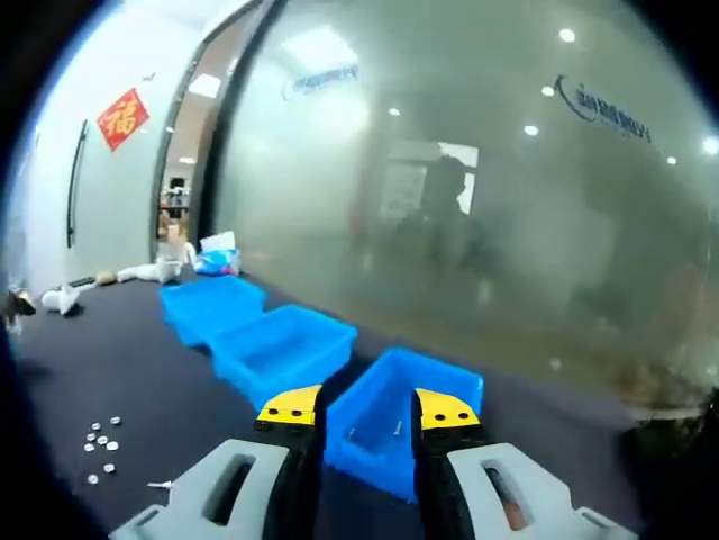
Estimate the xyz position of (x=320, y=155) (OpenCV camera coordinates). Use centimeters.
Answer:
(-10.6, -26.1, 45.4)

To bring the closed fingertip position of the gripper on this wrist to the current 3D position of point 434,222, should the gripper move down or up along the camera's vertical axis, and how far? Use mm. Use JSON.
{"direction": "up", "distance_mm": 149}

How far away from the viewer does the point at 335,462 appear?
0.511ft

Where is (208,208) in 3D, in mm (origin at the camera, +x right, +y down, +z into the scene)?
(-563, -241, 663)

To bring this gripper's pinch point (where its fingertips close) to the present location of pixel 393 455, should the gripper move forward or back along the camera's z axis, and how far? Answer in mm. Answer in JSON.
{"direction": "forward", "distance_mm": 50}

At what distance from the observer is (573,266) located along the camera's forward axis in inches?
11.12

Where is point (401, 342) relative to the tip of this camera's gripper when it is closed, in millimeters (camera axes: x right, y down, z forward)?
(44, 58, 279)

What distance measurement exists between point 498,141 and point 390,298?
1.131 ft

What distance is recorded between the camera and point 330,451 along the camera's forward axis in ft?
0.499

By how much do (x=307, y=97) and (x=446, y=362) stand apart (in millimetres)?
648

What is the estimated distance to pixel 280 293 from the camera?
531 mm

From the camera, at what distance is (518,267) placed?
0.330 metres

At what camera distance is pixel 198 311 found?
0.338 meters

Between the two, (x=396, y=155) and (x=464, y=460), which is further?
(x=396, y=155)

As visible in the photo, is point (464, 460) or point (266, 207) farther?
point (266, 207)

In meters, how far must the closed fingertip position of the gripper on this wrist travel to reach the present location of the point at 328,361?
0.157

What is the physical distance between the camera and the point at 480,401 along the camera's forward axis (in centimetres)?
19.6

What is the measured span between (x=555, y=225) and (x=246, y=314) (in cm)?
51.7

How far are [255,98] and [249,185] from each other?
1.005ft

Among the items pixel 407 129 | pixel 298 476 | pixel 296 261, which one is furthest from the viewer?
pixel 296 261

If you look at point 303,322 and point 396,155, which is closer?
point 303,322

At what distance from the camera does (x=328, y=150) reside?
0.444m

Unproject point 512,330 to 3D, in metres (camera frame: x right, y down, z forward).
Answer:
(0.243, 0.089, 0.349)

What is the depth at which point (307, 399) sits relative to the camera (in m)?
0.088

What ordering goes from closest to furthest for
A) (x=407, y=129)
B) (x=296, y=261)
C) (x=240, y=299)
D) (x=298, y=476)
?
1. (x=298, y=476)
2. (x=240, y=299)
3. (x=407, y=129)
4. (x=296, y=261)

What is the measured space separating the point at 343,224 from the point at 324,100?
12.01 inches

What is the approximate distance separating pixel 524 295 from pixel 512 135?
0.877ft
